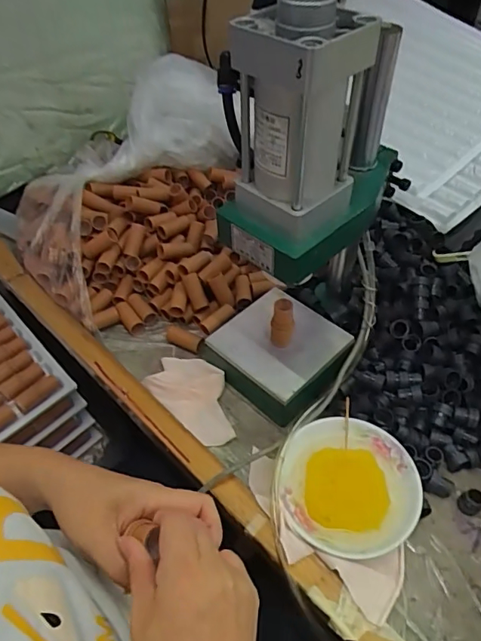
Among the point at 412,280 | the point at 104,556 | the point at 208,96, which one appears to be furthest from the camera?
the point at 208,96

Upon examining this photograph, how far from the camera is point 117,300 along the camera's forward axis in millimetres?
637

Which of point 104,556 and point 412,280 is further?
point 412,280

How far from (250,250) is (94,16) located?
56.9 centimetres

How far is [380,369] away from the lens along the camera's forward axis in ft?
1.761

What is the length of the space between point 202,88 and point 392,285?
0.404m

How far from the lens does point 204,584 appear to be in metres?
0.265

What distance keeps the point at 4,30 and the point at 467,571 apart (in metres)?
0.827

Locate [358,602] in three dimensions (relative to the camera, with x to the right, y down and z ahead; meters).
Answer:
(0.097, 0.232, 0.390)

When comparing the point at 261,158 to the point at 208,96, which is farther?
the point at 208,96

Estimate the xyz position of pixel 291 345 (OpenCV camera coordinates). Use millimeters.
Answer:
(57, 28, 537)

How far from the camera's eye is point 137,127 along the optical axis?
70.7 centimetres

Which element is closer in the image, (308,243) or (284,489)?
(308,243)

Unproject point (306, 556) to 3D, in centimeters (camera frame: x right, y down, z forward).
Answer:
(5.8, 20.6, 41.5)

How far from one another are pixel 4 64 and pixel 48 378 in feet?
1.462

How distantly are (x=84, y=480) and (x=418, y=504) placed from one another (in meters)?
0.297

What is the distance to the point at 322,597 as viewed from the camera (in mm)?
396

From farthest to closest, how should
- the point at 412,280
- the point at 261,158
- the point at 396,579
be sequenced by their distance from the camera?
1. the point at 412,280
2. the point at 396,579
3. the point at 261,158

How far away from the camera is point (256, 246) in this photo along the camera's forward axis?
15.73 inches

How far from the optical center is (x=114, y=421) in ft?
2.322

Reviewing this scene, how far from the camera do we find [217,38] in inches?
35.28

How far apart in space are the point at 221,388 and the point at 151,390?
0.079 meters

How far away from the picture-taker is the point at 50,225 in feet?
2.128
